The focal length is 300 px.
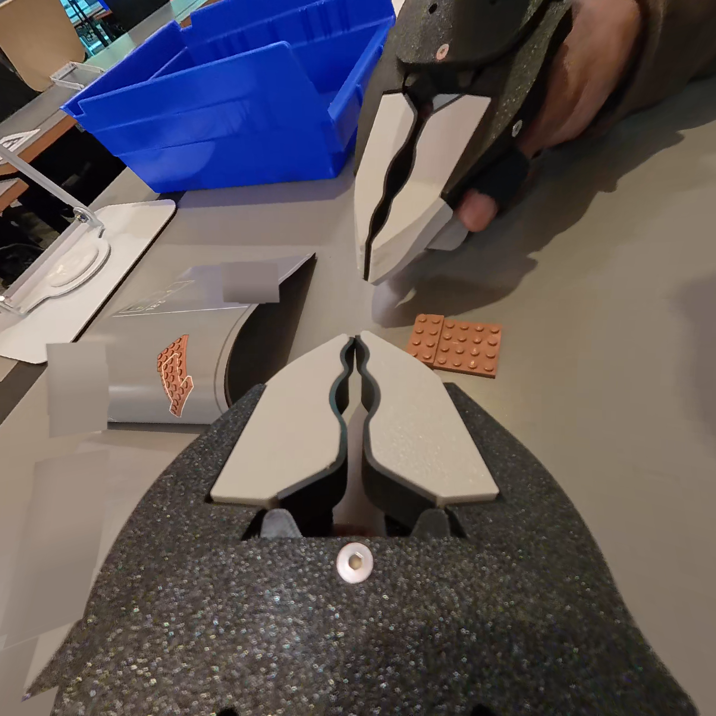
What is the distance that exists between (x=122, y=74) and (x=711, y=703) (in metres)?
0.62

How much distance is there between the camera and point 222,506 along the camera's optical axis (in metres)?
0.06

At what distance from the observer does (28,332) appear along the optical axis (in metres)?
0.30

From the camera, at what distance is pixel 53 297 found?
1.053ft

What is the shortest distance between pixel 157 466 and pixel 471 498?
181 millimetres

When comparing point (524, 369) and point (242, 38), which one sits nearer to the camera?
point (524, 369)

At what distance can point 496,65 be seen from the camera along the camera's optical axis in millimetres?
122

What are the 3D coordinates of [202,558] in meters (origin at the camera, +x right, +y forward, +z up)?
(-0.028, 0.054, -0.036)

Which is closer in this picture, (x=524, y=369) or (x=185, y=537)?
(x=185, y=537)

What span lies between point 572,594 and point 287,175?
13.96 inches

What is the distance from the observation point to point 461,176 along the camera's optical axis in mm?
130

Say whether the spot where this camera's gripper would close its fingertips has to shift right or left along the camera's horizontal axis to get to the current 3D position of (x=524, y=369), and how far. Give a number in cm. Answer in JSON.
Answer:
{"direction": "right", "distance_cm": 8.7}

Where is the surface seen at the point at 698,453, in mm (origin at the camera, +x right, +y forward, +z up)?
(138, 121, -38)

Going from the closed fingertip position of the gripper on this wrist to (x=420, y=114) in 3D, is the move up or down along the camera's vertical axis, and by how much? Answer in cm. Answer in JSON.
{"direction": "up", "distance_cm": 12.1}

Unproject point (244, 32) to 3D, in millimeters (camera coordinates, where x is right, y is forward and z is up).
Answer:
(-139, 367, 398)

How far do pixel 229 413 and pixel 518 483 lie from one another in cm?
7.5

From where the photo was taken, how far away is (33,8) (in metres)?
1.16

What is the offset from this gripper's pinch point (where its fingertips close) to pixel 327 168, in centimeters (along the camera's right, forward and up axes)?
(-2.8, 13.9, 16.9)

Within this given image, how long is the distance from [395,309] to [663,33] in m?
0.19

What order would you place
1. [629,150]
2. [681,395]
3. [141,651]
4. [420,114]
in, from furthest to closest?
1. [629,150]
2. [420,114]
3. [681,395]
4. [141,651]

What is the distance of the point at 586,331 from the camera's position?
0.16 m

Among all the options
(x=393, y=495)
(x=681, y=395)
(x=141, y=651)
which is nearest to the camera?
(x=141, y=651)

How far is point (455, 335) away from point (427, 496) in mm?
124

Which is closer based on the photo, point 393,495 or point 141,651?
point 141,651

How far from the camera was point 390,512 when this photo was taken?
0.07 metres

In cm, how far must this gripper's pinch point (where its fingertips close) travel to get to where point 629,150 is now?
24.1

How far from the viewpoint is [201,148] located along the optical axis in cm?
30.1
